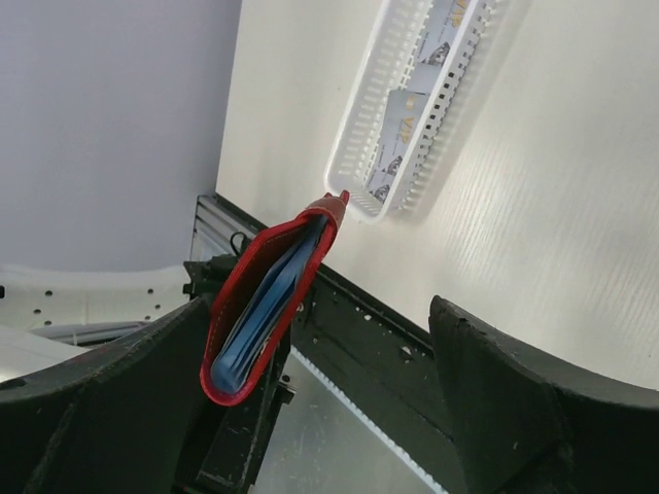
Query: Is the long white slotted plastic tray at x=387, y=64 on the left or right of the gripper as seen in the photo?
a) left b) right
Result: b) right
Query: If I'm looking through this camera, how far away is the card holder at x=262, y=293?
a) 0.072 m b) 0.048 m c) 0.159 m d) 0.107 m
Result: c) 0.159 m
Query: how far in front of the tool tip is the long white slotted plastic tray at x=387, y=64, along the approach
a) 0.342 m b) 0.677 m c) 1.340 m
Result: a) 0.342 m
Query: Is the red wallet at x=269, y=246 leftward or rightward of the gripper?
a) left b) right
Result: a) left
